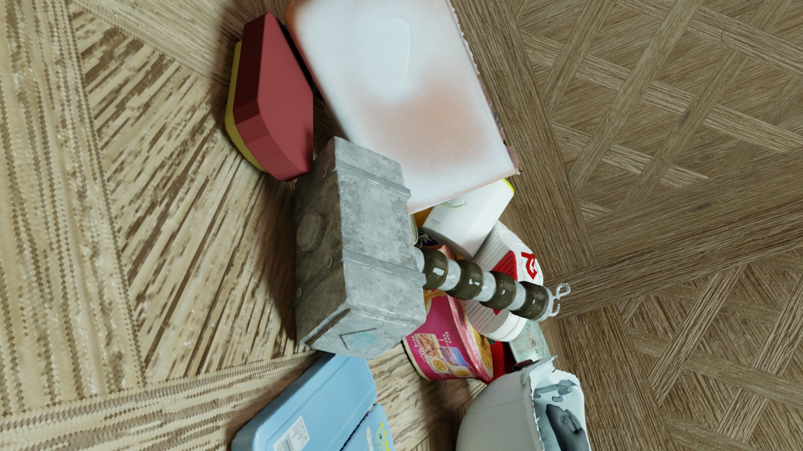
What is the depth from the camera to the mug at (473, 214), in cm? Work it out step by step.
Edge pixels: (504, 179), (456, 253)
Real size across the line of sight ≈ 11.8 cm
Size in the image = √((504 - 456)² + (253 - 179)²) = 88 px
Focal length ≈ 580 px
Distance = focal length · real size / size in the image = 580 · 11.8 / 88 = 77.8 cm
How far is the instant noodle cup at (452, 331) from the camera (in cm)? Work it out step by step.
Edge pixels: (440, 290), (440, 380)
Real size across the line of sight ≈ 11.5 cm
Size in the image = 380 - 290 = 90 px
Distance = focal length · real size / size in the image = 580 · 11.5 / 90 = 74.1 cm
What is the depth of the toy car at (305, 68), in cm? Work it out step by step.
Edge pixels: (285, 24), (319, 100)
Real size across the line of sight ≈ 10.0 cm
Size in the image = √((319 - 285)² + (100 - 24)²) = 83 px
Distance = focal length · real size / size in the image = 580 · 10.0 / 83 = 69.9 cm
